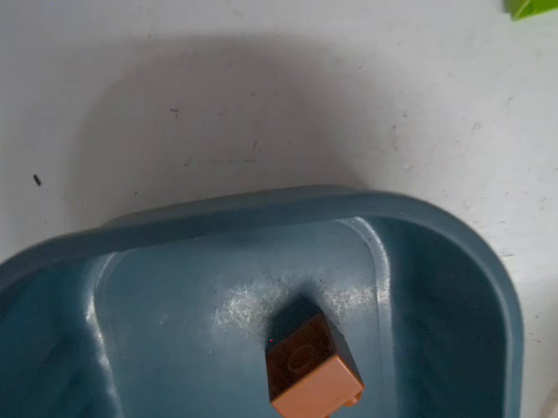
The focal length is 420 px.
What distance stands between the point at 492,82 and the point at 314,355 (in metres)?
0.117

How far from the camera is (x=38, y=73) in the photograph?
152 millimetres

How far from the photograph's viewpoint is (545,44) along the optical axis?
0.160 meters

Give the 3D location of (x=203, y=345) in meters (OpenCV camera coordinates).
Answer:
(-0.033, 0.056, 0.180)

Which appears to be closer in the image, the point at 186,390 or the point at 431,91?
the point at 431,91

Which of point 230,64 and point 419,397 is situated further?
point 419,397

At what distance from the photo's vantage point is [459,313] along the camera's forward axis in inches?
5.49

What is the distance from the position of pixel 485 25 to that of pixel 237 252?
122 millimetres

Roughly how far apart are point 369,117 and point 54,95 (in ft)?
0.379

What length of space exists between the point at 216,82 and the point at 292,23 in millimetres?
33

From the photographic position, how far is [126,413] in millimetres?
185

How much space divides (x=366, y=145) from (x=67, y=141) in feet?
0.369

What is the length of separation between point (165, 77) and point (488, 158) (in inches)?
5.03

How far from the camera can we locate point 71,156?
0.159 m

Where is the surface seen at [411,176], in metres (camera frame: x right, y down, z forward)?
(0.053, -0.012, 0.169)

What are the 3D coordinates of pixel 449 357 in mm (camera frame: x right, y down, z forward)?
(63, 51, 150)

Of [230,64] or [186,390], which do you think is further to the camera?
[186,390]

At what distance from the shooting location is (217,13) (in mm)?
151

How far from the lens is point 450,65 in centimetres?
16.0

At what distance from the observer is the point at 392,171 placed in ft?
0.551

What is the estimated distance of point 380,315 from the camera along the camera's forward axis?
0.592ft
